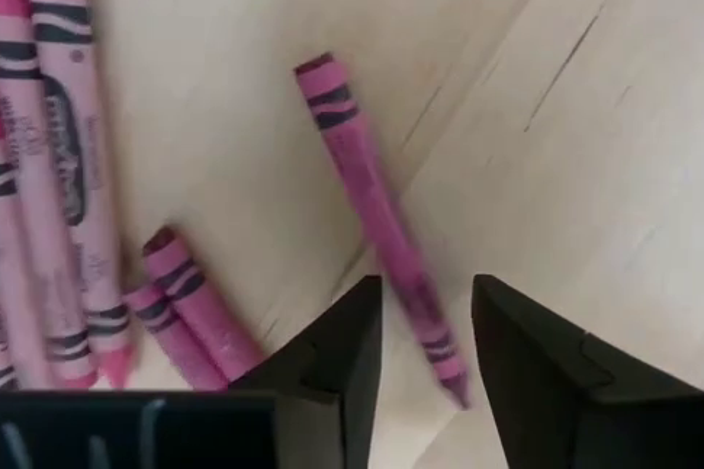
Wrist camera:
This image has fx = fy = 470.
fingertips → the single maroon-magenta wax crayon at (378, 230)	2.0 centimetres.
